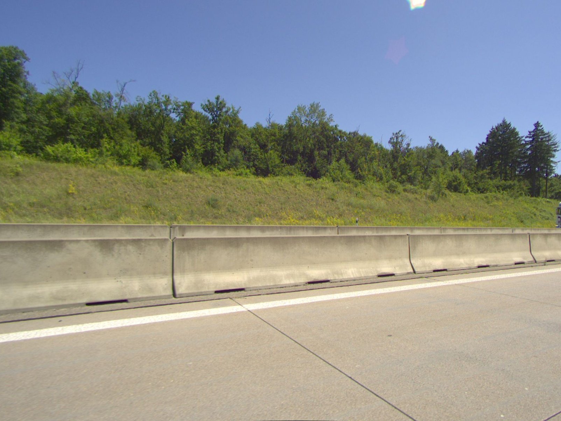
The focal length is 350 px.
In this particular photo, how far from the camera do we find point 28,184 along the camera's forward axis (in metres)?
28.1

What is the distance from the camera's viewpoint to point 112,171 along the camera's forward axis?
3297 cm

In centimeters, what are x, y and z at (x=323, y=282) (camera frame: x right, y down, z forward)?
(92, 147, 722)

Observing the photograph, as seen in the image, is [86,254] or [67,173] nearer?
[86,254]

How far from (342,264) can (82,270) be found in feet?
16.7

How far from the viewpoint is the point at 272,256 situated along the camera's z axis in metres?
7.12

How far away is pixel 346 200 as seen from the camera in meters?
42.5

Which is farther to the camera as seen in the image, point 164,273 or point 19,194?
point 19,194

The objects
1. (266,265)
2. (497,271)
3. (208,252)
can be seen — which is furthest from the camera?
(497,271)

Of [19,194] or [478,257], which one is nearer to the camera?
[478,257]

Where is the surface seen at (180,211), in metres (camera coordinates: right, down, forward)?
(-8.70, 0.07, 30.81)

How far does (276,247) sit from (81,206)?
25.6 metres

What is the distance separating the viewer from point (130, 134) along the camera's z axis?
52.1m

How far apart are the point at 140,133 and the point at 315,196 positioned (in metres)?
52.8

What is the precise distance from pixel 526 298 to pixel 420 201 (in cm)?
4626

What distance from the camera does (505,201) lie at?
6150 cm

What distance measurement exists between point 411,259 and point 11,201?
2844 cm

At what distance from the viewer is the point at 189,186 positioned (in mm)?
34809

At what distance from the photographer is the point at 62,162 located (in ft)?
104

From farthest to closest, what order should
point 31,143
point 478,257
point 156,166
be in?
point 31,143
point 156,166
point 478,257

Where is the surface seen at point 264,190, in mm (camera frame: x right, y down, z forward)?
(-1776, -2098, 38552)

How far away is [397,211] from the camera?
43.4 metres

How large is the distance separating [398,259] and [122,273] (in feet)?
21.1
